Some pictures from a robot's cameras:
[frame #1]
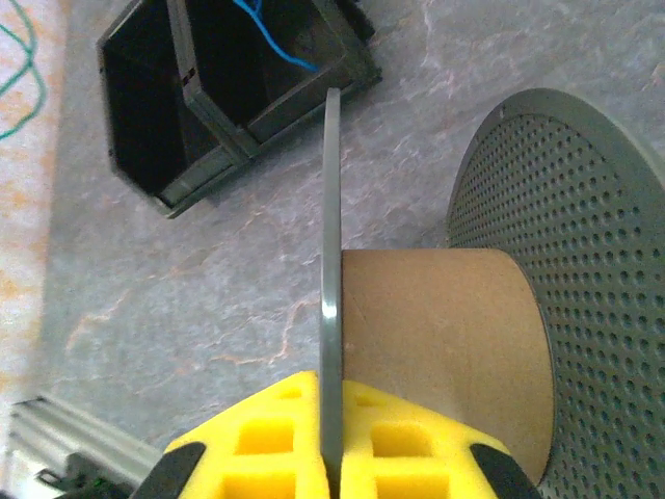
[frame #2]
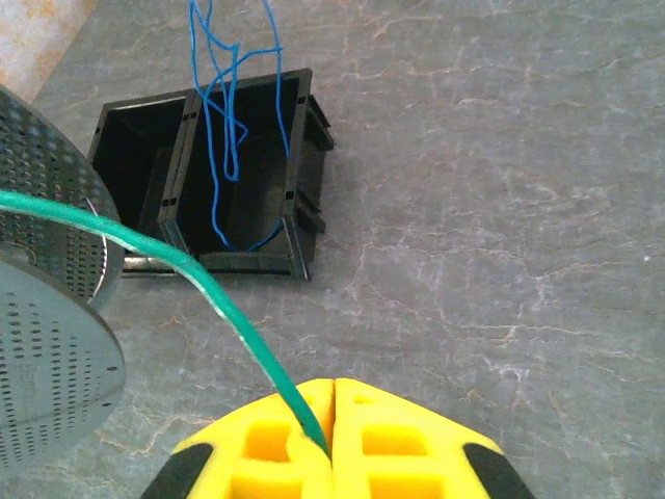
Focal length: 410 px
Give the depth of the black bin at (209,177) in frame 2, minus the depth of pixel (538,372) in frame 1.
26.5 centimeters
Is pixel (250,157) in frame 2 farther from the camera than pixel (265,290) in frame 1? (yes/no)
yes
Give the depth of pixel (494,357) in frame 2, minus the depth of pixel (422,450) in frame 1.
23.8 centimeters
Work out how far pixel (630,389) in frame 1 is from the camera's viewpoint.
9.5 centimeters
